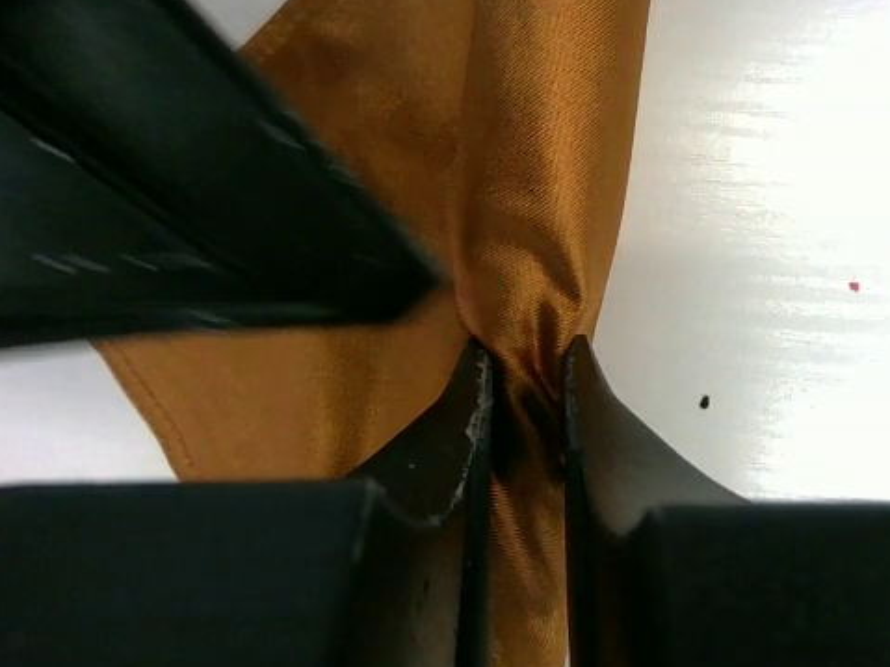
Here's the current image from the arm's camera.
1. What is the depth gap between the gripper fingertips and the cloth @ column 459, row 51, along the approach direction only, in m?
About 0.061 m
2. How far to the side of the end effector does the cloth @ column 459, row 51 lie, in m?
Left 0.016 m
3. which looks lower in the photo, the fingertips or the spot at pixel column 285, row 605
The spot at pixel column 285, row 605
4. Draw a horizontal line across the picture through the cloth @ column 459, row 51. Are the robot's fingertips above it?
No
